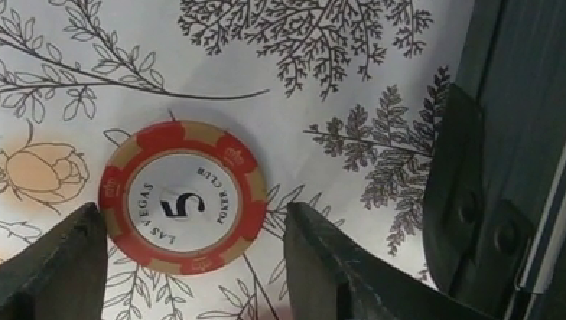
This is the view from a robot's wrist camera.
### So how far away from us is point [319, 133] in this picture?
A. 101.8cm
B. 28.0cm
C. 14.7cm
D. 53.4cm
C

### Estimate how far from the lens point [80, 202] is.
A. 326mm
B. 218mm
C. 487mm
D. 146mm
D

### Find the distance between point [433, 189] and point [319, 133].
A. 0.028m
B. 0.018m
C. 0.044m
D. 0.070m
A

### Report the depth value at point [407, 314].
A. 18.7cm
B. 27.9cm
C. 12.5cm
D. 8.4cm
D

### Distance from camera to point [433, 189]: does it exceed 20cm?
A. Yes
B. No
B

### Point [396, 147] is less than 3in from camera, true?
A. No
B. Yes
A

